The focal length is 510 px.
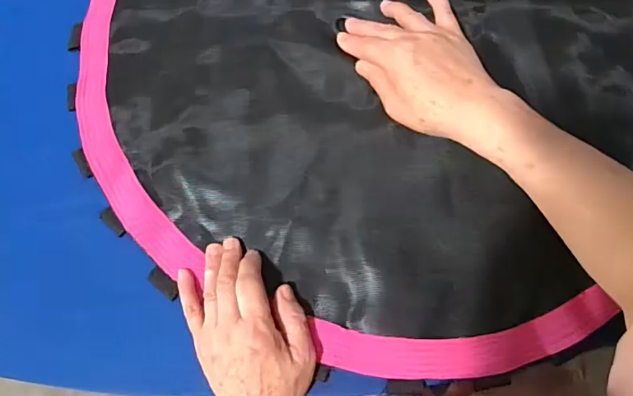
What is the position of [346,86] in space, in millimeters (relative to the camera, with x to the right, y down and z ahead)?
(28, -105, 470)

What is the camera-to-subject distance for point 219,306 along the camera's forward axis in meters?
0.414

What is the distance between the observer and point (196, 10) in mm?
501

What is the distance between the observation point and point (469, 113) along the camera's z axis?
378 millimetres

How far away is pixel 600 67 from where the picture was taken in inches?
17.29

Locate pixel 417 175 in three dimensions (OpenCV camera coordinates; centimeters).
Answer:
(9.0, -1.9, 44.4)

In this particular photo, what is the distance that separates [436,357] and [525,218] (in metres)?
0.145

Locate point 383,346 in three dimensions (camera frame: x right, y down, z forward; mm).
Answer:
(55, 131, 428)

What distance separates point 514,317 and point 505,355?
36mm

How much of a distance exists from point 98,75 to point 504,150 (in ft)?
1.376

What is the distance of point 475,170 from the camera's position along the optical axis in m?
0.438

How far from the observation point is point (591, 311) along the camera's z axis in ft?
1.314

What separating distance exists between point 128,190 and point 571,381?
0.508 meters

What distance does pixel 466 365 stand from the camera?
41.5 cm

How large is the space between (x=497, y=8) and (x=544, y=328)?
325 millimetres

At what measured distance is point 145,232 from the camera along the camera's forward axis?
46.2 centimetres

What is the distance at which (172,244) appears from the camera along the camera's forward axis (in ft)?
1.518
